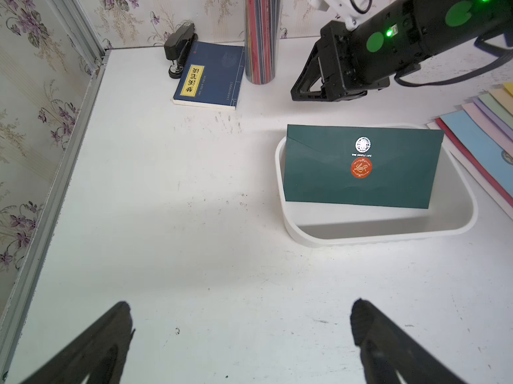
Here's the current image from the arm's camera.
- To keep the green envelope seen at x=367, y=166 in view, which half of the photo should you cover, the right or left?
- left
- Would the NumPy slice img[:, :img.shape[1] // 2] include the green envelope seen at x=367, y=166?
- no
